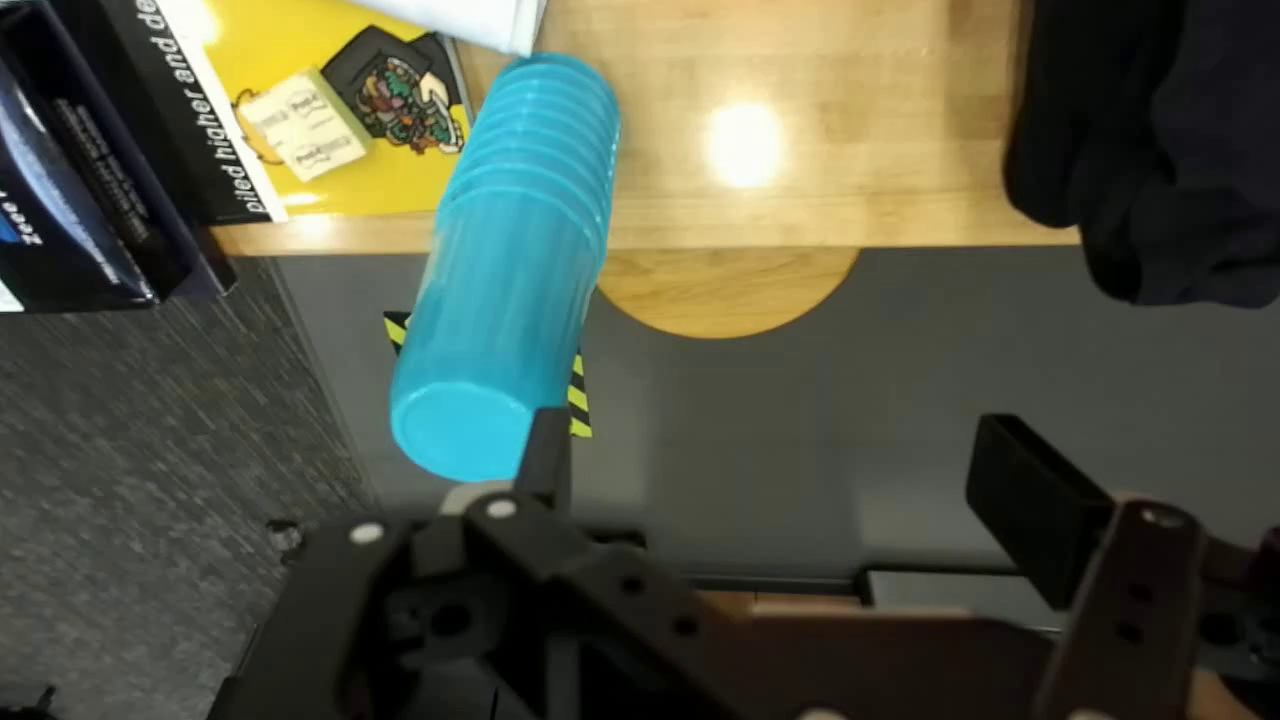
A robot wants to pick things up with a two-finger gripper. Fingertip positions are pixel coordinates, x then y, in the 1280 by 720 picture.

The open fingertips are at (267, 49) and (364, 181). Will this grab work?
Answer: Yes

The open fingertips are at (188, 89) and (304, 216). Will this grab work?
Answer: No

